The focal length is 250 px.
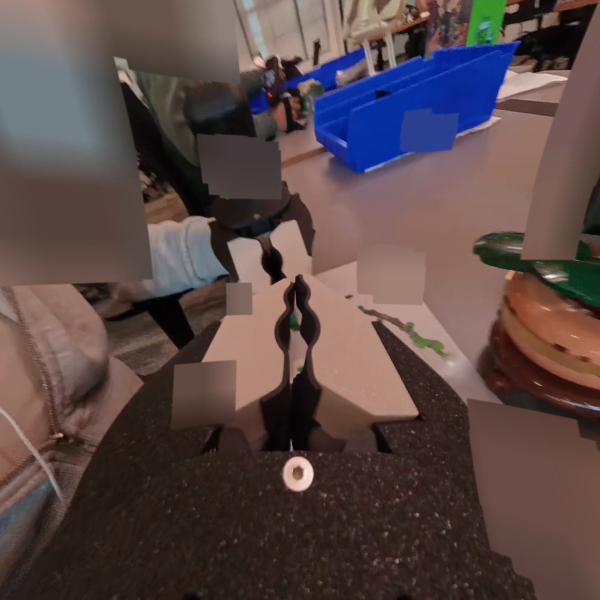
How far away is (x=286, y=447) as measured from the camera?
179mm

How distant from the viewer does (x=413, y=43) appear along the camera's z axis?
2990mm

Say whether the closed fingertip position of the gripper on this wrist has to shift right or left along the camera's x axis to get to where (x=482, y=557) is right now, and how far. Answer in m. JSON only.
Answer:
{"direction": "right", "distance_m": 0.030}

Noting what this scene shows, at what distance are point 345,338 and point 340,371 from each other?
1.5 cm

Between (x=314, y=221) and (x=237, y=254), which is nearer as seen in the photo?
(x=237, y=254)

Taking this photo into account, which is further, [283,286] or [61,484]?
[61,484]

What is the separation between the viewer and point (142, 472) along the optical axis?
0.053 metres

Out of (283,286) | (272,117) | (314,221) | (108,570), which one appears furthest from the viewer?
(272,117)

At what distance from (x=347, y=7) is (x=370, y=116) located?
0.989 meters

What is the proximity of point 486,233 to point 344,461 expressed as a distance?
30.9 centimetres

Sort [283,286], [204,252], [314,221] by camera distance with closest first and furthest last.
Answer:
[283,286], [204,252], [314,221]

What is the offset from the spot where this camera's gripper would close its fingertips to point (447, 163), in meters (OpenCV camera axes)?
(0.238, -0.209, 0.260)

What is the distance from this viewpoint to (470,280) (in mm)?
234

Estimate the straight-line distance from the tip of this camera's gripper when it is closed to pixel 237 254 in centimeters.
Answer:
8.9

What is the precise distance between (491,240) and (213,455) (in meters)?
0.167

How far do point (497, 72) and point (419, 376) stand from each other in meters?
0.584

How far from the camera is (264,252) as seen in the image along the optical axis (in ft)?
0.699

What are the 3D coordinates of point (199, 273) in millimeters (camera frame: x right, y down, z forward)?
(-132, -34, 331)

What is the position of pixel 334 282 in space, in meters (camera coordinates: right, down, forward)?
(0.039, -0.019, 0.284)

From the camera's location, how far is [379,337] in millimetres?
88

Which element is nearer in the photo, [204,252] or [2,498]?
[2,498]

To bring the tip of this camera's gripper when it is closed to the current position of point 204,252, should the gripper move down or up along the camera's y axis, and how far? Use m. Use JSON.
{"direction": "up", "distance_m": 0.049}

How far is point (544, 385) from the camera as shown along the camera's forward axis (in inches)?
5.53

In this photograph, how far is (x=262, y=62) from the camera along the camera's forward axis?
2.983 feet

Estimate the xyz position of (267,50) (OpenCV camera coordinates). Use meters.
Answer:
(-0.635, -4.802, 4.850)

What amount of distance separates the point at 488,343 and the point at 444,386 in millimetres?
133

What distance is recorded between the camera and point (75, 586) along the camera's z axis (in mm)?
37
